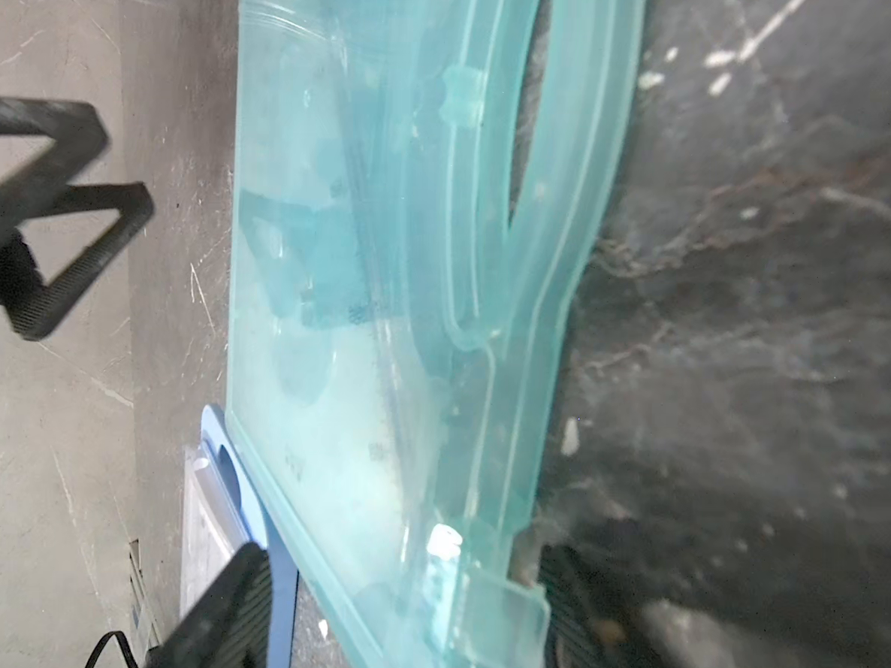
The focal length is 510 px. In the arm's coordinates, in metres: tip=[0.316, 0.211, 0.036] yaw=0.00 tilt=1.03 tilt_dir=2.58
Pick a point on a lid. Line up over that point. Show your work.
Lid: at (424, 506)
Going straight down, the gripper lands at: (493, 534)
Offset right in the picture: about -0.028 m
Offset up in the picture: about -0.005 m (measured parallel to the ground, though from here the point appears above the landing spot)
Picture right, in the arm's axes = (cos(yaw), sin(yaw)) = (cos(0.00), sin(0.00)) = (1.000, 0.000)
Picture up, in the arm's axes = (-sin(yaw), cos(yaw)) = (0.000, 1.000)
Move = offset right * picture right + offset up * picture up = -0.028 * (1.000, 0.000) + (-0.005) * (0.000, 1.000) = (-0.028, -0.005) m
New position = tip + move = (0.316, 0.211) + (-0.028, -0.005) = (0.288, 0.206) m
Length of the move = sqrt((-0.028)^2 + (-0.005)^2) = 0.028 m
Lined up before moving (within 0.02 m)? 0.028 >= 0.02, so no
